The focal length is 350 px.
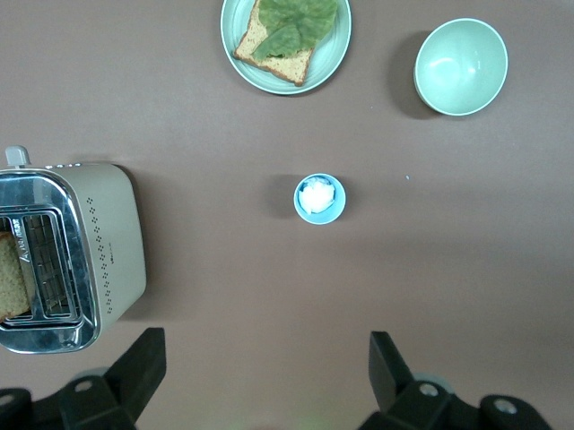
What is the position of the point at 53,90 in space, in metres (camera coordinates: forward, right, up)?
(0.574, -0.394, 0.213)

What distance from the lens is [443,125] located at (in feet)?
1.894

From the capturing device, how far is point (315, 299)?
0.642 meters

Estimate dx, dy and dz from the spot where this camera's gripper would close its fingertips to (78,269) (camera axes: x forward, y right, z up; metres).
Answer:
(0.282, -0.263, -0.003)

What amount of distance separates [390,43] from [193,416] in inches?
30.77

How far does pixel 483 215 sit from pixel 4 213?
71.6 cm

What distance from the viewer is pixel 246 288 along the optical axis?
64.0 centimetres

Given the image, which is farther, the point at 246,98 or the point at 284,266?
the point at 284,266

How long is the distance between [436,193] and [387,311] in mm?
232

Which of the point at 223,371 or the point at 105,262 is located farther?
the point at 223,371

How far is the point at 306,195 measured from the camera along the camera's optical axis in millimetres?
554

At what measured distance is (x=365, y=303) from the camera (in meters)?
0.642

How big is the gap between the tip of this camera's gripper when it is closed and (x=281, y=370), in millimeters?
559

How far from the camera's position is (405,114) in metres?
0.575

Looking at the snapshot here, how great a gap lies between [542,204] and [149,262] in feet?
2.312

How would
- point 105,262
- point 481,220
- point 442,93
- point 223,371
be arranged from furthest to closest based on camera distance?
point 223,371
point 481,220
point 442,93
point 105,262

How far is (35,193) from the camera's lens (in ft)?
1.386

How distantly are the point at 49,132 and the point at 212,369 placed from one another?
51.9cm

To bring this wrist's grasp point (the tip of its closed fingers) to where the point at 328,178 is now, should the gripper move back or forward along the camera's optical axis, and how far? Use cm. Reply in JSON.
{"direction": "forward", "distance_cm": 38.1}

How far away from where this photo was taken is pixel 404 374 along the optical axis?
0.116m

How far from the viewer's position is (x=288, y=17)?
51.8 cm

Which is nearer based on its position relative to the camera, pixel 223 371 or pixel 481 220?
pixel 481 220

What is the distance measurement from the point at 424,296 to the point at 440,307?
1.54 inches

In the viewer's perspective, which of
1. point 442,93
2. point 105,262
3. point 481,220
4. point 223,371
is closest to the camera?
point 105,262

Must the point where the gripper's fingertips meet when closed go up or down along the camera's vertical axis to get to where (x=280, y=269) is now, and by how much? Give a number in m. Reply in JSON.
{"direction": "down", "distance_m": 0.029}

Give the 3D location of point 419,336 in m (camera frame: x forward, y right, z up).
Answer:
(0.653, 0.244, -0.222)

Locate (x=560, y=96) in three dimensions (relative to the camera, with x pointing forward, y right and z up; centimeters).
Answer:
(56.5, 44.3, 20.1)
